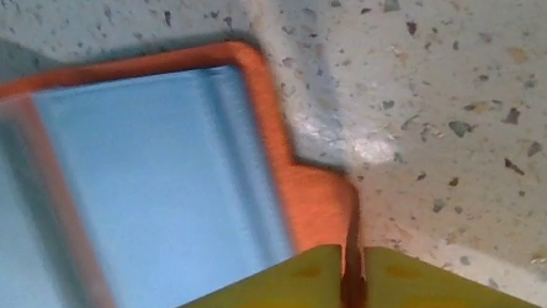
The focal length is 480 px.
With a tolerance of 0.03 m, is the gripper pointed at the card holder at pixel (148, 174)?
No

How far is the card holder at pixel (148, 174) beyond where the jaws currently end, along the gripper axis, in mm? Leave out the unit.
33

